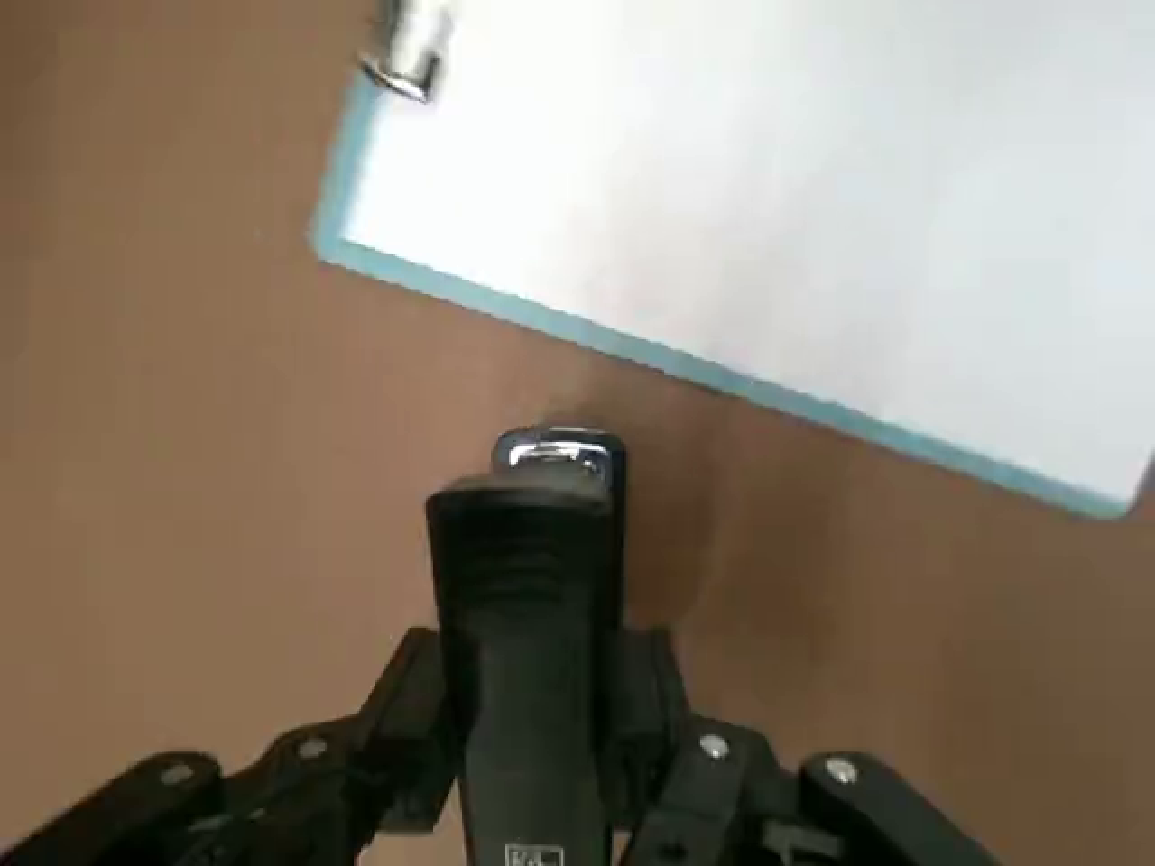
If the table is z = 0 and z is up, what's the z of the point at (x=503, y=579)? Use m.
0.144 m
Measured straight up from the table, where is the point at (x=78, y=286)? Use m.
0.000 m
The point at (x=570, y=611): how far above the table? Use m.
0.143 m
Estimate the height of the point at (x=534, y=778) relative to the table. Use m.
0.137 m
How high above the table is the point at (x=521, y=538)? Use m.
0.145 m
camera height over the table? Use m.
0.256 m
